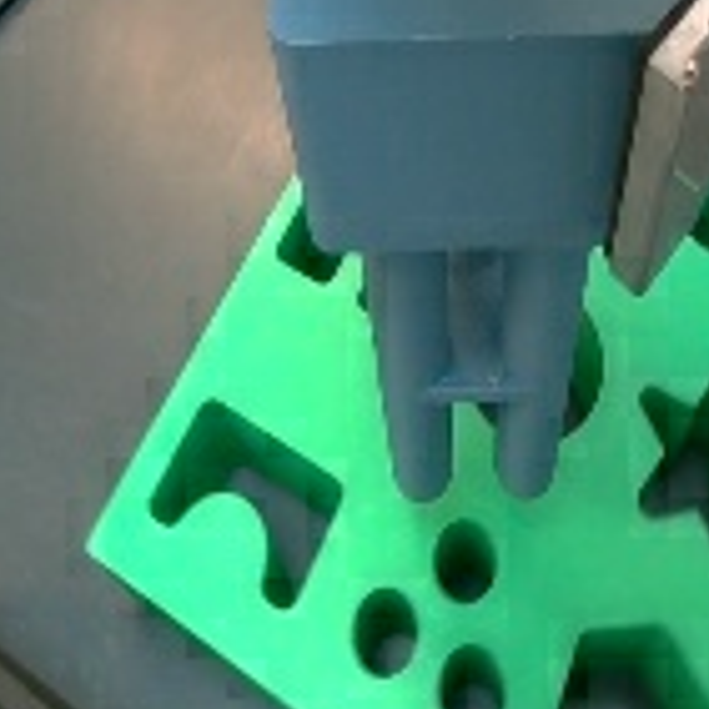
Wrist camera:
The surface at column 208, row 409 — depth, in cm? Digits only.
30.1
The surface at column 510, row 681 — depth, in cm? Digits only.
24.9
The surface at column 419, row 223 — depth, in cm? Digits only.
13.5
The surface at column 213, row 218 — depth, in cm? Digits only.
39.0
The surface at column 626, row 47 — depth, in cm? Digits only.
10.5
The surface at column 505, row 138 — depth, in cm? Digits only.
11.9
